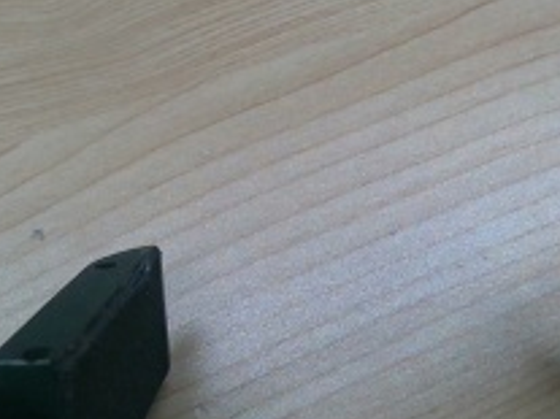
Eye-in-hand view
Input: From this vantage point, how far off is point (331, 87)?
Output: The depth is 0.140 m.
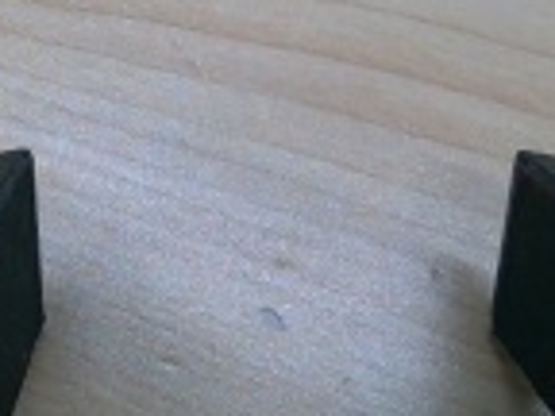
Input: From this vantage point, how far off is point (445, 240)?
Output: The depth is 0.113 m.
